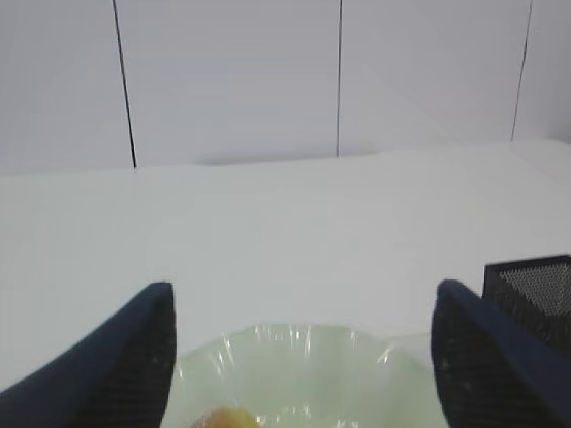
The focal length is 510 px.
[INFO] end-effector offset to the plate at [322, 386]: Right 0.7 inches, down 8.2 inches, forward 8.0 inches
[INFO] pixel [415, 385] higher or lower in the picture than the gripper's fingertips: Lower
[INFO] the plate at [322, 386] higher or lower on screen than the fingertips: Lower
